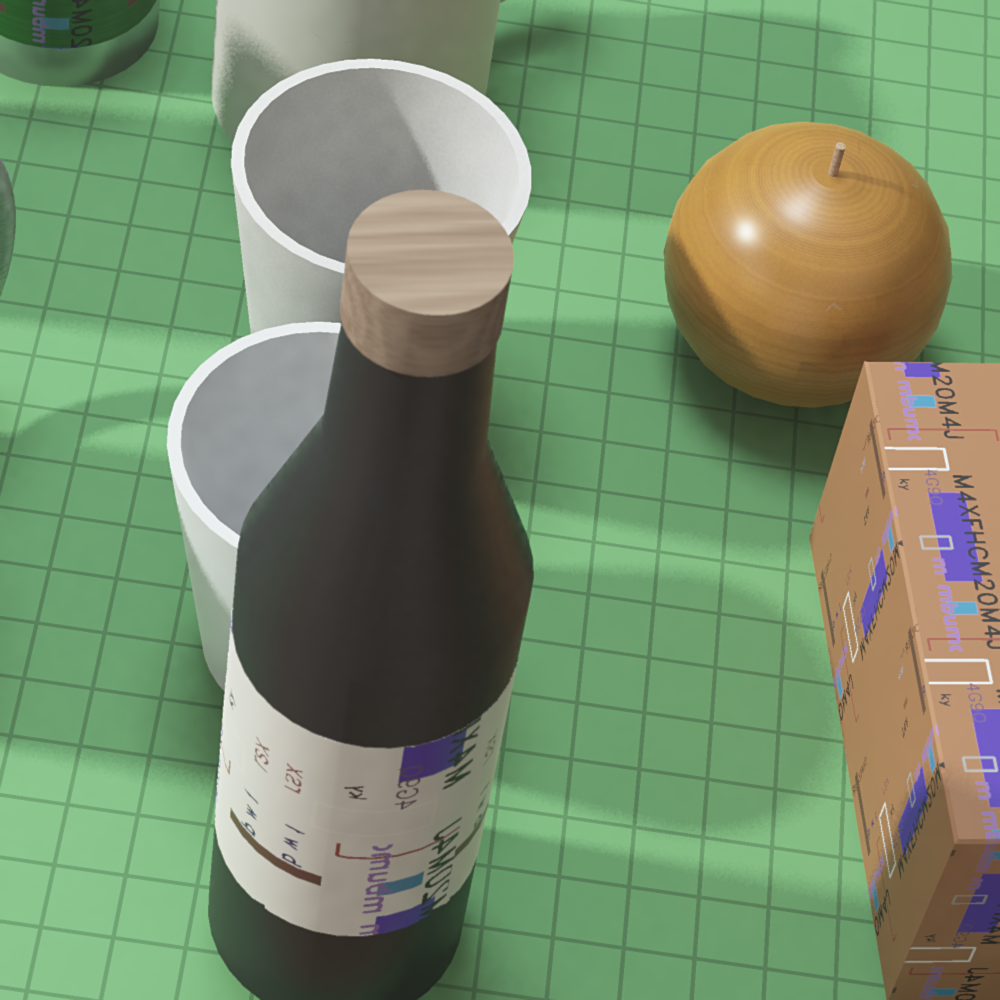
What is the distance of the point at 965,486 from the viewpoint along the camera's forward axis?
76.4 centimetres

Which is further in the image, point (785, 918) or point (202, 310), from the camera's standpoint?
point (202, 310)

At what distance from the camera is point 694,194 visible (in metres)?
0.84

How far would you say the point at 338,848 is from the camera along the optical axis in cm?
68.1

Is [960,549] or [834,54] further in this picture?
[834,54]

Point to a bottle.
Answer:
[375,632]

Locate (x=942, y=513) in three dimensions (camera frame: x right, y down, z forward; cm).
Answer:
(10.4, 0.3, 75.9)

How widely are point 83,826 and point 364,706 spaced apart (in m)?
0.15

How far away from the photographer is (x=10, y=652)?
79.3 cm

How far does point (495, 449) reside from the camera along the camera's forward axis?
84.9cm

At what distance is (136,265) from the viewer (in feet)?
2.87

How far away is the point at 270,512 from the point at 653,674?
7.85 inches

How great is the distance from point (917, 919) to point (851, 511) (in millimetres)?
113

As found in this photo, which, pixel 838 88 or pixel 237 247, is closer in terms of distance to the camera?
pixel 237 247

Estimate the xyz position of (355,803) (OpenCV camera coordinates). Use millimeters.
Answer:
(-30, 63, 666)

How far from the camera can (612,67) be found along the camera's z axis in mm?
941

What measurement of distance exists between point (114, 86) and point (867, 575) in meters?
0.27

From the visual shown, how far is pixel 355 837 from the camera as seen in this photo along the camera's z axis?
2.220 ft
